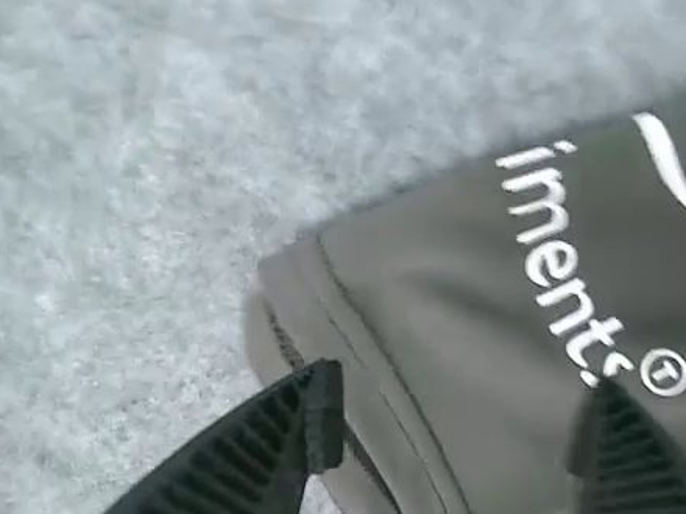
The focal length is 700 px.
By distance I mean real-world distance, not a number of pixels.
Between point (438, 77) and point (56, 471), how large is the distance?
0.17m

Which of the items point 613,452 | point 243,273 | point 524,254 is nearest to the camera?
point 613,452

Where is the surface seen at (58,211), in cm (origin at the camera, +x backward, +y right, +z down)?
(-19.8, -7.7, -1.2)

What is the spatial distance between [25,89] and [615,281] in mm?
157

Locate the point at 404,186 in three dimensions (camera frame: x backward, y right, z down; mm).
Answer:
(-189, 17, -19)

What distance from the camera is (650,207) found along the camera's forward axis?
169 mm

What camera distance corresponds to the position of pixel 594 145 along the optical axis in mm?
177

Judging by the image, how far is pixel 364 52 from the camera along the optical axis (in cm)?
17.9

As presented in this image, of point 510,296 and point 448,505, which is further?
point 448,505

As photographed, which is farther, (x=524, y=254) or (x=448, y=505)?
(x=448, y=505)

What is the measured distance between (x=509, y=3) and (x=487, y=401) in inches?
4.09

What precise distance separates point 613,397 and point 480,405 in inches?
3.03

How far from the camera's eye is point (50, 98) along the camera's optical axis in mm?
187

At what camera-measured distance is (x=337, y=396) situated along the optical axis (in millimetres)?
127

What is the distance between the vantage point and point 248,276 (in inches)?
7.93

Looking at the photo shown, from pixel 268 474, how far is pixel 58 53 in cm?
13.0

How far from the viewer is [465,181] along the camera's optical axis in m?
0.18

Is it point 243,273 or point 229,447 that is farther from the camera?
point 243,273

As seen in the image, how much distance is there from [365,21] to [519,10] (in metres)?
0.04

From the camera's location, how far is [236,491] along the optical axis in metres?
0.10

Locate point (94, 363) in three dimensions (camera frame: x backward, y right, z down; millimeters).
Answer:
(-213, -73, 32)

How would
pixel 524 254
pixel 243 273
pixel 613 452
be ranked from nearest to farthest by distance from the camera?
pixel 613 452 < pixel 524 254 < pixel 243 273

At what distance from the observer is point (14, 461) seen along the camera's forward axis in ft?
0.74
